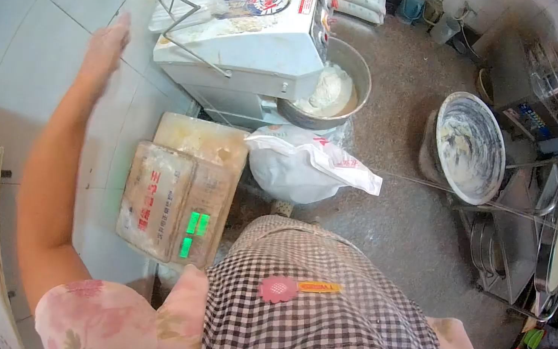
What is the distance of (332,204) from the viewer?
1.27 metres

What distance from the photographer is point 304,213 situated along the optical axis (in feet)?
4.11

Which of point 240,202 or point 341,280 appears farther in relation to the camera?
point 240,202

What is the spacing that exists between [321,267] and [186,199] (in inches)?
18.22

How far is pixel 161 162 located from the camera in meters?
0.62

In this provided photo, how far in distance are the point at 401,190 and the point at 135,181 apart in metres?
1.35

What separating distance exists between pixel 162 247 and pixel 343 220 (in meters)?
0.97

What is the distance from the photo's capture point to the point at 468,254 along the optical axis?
1.12 meters

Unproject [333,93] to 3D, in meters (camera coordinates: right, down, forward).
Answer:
(0.232, -0.344, 0.931)

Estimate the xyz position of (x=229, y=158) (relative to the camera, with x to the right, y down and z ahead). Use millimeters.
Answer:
(-158, -51, 733)

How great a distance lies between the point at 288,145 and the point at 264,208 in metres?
0.60

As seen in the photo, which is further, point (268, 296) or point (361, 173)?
point (361, 173)

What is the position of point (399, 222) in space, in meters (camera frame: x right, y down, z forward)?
(0.732, 0.289, 1.254)

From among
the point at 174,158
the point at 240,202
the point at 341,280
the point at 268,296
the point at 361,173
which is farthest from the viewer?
the point at 240,202

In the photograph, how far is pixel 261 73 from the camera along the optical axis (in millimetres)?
573

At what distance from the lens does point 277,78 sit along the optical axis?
0.58 meters

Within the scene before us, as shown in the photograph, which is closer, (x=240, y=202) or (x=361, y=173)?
(x=361, y=173)

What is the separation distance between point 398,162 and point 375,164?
164 millimetres

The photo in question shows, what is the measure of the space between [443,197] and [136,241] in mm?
1639

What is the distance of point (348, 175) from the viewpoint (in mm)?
694

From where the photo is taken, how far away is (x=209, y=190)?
2.168 ft

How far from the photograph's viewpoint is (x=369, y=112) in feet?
4.32

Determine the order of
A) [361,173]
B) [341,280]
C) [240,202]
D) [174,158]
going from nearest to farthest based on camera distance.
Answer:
[341,280]
[174,158]
[361,173]
[240,202]
